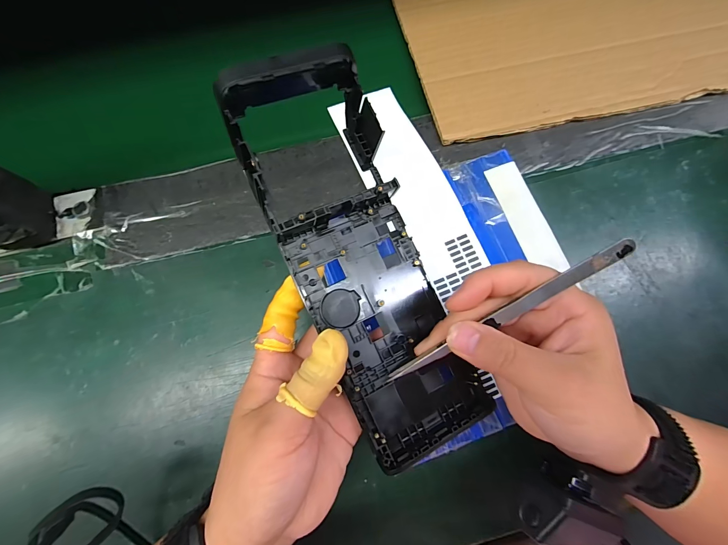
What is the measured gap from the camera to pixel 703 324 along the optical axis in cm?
26.9

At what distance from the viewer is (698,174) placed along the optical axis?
299 mm

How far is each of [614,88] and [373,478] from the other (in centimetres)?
40.4

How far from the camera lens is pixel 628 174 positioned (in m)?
0.295

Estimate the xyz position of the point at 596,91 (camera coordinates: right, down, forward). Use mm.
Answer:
(219, -171, 307)

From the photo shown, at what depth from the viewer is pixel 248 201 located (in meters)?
0.284

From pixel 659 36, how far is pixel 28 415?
65.2cm

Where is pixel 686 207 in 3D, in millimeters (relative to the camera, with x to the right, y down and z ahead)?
(287, -58, 290)

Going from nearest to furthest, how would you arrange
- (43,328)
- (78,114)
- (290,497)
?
(290,497), (43,328), (78,114)

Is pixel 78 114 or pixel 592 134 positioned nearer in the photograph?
pixel 592 134

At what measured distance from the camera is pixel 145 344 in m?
0.258

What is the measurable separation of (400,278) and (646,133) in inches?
11.68

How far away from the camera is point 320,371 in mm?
155

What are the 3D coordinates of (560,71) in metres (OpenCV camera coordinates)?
(0.188, -0.193, 0.312)

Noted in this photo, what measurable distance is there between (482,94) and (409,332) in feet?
0.799

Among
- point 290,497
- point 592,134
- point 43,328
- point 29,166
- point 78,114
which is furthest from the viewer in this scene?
point 78,114

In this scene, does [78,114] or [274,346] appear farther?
[78,114]

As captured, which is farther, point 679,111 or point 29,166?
point 29,166

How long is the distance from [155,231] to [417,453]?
0.269m

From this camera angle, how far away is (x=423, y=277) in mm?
200

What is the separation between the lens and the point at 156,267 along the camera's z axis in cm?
27.3

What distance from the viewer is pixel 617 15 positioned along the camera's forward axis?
32.9 cm

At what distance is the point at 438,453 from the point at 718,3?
1.722ft
